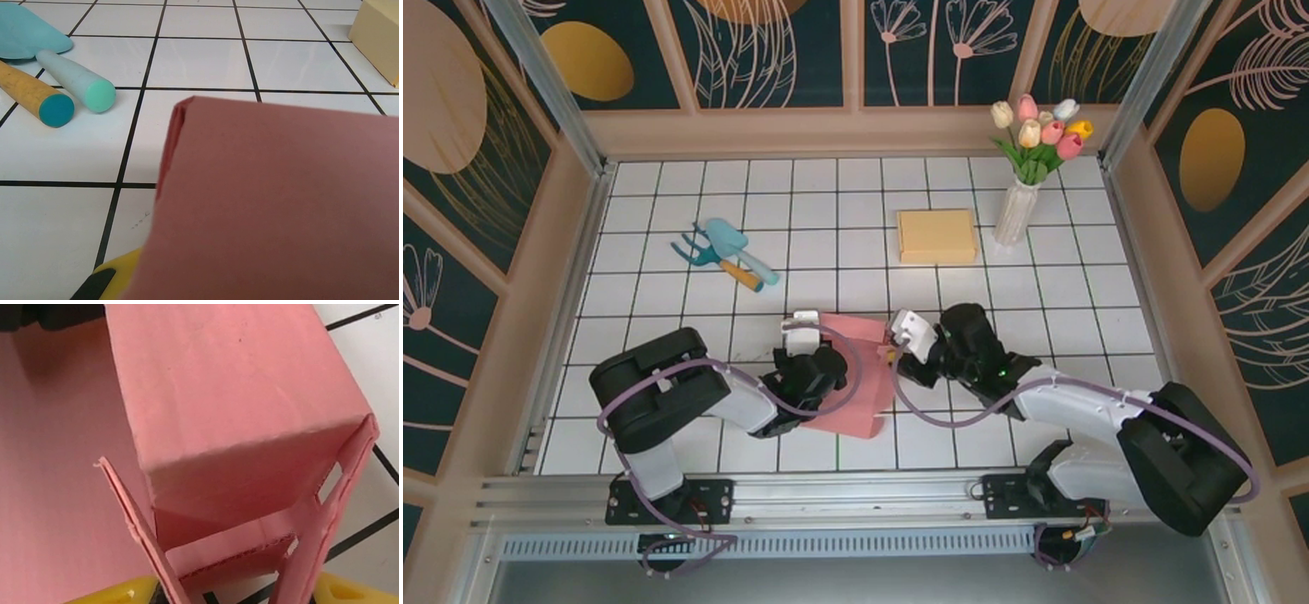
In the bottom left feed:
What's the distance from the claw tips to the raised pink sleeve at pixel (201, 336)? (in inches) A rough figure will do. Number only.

2

